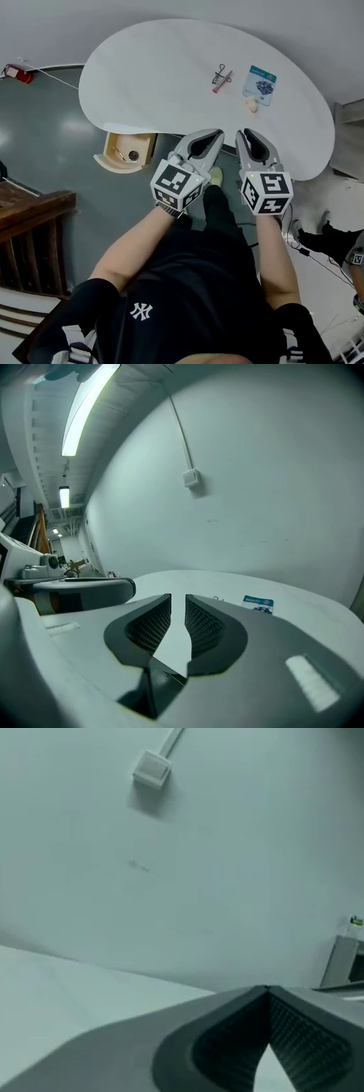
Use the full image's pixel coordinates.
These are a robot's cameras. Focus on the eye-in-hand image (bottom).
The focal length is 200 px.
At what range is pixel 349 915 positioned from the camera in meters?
0.789

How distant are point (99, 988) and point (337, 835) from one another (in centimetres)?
105.2

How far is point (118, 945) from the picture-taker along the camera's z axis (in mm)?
617

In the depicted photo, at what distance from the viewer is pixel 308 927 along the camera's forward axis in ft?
2.435

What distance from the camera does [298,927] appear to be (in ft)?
2.393

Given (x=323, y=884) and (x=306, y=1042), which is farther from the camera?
(x=323, y=884)

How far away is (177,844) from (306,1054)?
0.581m

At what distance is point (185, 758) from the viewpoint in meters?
0.525

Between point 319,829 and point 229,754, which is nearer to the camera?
point 229,754

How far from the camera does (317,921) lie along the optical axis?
0.745 metres

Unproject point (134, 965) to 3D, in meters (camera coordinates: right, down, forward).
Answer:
(-0.145, 0.164, 0.638)

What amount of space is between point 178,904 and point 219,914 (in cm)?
13.8

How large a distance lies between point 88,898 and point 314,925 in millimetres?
844

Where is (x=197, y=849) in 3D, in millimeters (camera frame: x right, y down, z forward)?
(39, -180, 596)

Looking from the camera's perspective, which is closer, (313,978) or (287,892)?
(287,892)

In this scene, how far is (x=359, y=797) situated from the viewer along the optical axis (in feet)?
2.132

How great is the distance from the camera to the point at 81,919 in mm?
585
